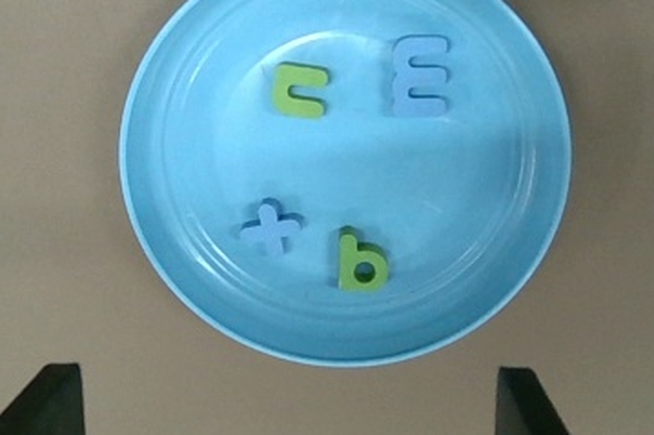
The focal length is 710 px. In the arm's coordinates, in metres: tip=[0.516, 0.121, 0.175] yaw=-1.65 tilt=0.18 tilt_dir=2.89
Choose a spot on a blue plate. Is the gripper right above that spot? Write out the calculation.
Blue plate: pixel (347, 146)
Where the gripper would land: (323, 173)
Gap right in the picture ≈ 0.012 m
Gap up in the picture ≈ 0.013 m
Picture right, in the arm's axes = (cos(yaw), sin(yaw)) = (cos(-1.65), sin(-1.65)) = (-0.079, -0.997)
Picture up, in the arm's axes = (-sin(yaw), cos(yaw)) = (0.997, -0.079)
Move = gap right × picture right + gap up × picture up = 0.012 × (-0.079, -0.997) + 0.013 × (0.997, -0.079) = (0.012, -0.013) m
New position = tip + move = (0.516, 0.121) + (0.012, -0.013) = (0.528, 0.108) m
Distance to move = √(0.012² + (-0.013)²) = 0.018 m
Lined up (within 0.02 m)? 0.018 < 0.02, so yes
